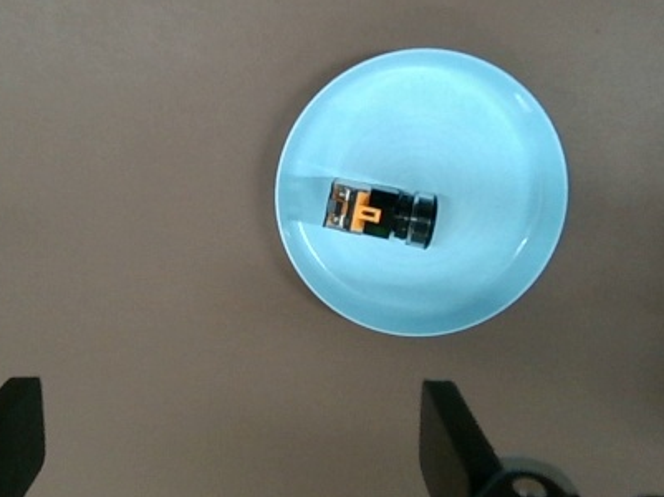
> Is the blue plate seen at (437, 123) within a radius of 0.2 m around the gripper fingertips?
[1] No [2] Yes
1
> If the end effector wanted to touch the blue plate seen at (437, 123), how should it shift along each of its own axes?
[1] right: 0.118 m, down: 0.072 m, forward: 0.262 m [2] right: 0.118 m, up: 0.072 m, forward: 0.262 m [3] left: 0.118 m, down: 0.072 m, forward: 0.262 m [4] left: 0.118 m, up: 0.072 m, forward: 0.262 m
2
